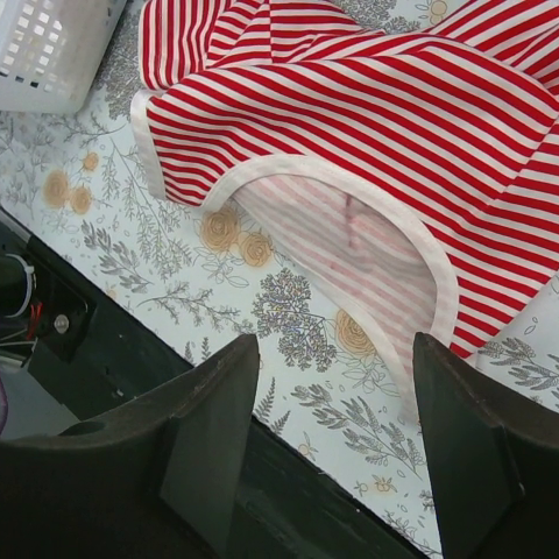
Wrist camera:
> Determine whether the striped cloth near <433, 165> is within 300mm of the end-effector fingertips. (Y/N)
Y
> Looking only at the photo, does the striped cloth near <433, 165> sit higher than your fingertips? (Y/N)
Y
